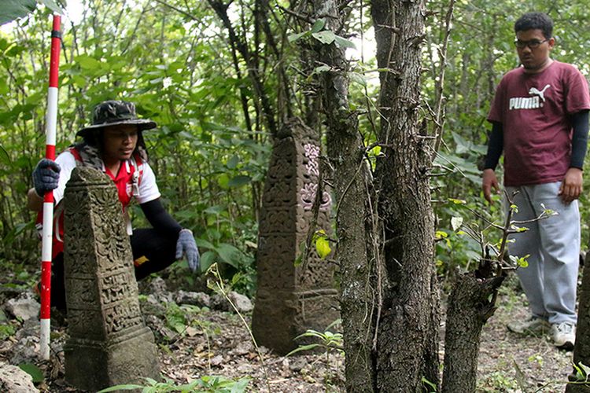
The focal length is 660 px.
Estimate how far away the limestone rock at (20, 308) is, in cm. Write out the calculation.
Endpoints: (5, 309), (39, 309)
True size ~ 21.5 cm
Apparent size = 39 - 5 = 34 px
Distance from the camera = focal length * true size / apparent size = 660 * 21.5 / 34 = 417.4 cm
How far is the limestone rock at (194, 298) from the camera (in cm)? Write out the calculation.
Endpoints: (174, 297), (210, 300)
True size ~ 25.6 cm
Apparent size = sqrt((210 - 174)**2 + (300 - 297)**2) = 36 px
Distance from the camera = focal length * true size / apparent size = 660 * 25.6 / 36 = 469.3 cm
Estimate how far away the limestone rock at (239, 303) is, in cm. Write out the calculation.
Endpoints: (229, 292), (251, 311)
True size ~ 20.9 cm
Apparent size = sqrt((251 - 229)**2 + (311 - 292)**2) = 29 px
Distance from the camera = focal length * true size / apparent size = 660 * 20.9 / 29 = 475.7 cm
